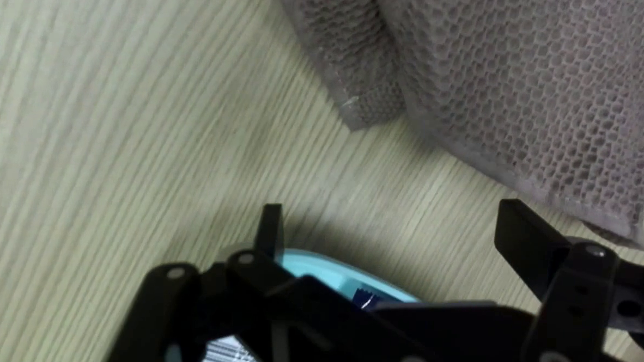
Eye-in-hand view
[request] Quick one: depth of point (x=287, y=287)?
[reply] 94 mm
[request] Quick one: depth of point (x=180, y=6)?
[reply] 171 mm
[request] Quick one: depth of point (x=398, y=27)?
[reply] 150 mm
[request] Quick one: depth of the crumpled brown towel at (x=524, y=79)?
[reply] 160 mm
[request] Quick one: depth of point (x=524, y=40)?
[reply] 158 mm
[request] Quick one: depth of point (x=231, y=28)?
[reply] 177 mm
